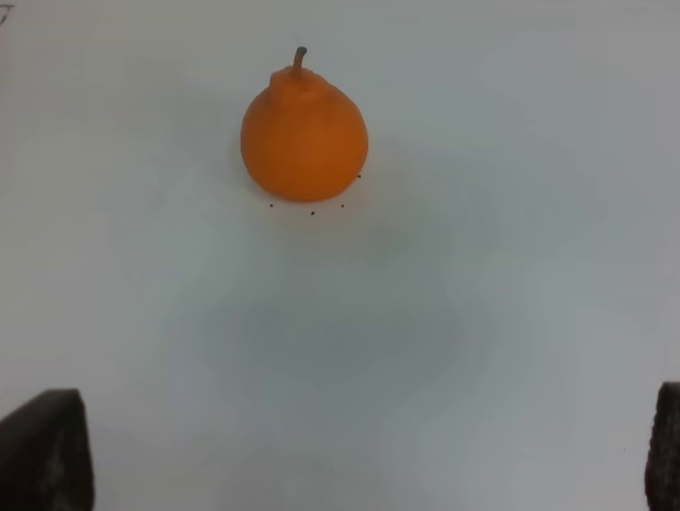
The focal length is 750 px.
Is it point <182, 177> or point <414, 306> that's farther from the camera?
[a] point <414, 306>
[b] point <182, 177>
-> [b]
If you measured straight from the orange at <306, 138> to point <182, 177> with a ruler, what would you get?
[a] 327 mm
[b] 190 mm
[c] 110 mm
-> [c]
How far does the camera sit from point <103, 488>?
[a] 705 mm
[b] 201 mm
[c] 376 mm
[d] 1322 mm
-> [c]
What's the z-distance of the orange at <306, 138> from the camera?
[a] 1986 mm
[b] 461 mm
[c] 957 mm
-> [b]
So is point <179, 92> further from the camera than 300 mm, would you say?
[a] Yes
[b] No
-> [a]
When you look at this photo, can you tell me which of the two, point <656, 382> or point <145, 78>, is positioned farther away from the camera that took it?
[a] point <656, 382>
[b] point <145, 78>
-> [b]
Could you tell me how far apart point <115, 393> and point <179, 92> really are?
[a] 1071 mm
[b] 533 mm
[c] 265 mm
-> [c]
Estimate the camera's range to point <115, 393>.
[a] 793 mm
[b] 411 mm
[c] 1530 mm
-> [b]
